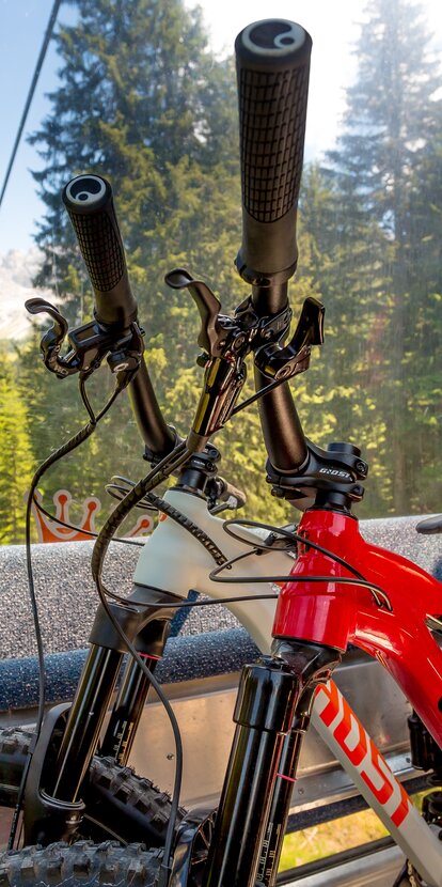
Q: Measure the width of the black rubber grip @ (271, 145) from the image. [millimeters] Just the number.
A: 28
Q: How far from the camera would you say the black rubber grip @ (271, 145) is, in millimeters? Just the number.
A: 534
